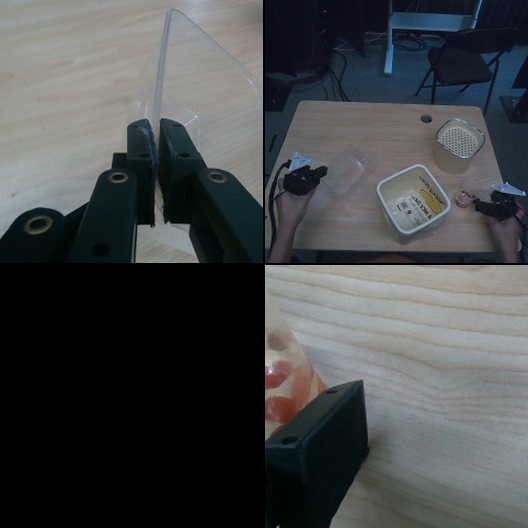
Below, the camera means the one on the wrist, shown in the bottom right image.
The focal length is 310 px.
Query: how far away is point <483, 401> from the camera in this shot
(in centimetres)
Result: 10.6 cm
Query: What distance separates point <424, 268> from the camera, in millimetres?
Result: 139 mm
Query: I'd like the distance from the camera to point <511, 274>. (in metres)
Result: 0.130 m
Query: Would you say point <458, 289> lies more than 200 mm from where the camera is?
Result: nope
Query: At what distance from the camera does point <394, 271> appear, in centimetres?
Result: 14.1 cm
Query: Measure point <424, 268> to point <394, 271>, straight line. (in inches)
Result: 0.5 in
